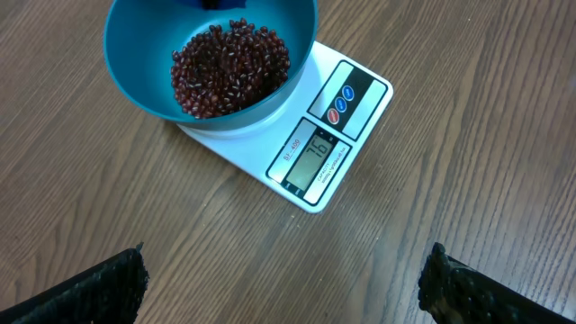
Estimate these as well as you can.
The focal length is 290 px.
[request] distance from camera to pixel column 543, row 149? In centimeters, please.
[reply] 28
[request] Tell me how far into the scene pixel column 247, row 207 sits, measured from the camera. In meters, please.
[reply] 0.29
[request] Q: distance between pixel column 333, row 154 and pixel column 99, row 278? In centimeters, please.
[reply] 22
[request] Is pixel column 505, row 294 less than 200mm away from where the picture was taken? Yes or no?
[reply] Yes
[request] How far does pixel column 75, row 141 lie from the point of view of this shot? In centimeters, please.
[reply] 32
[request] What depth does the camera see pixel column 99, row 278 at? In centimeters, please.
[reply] 7
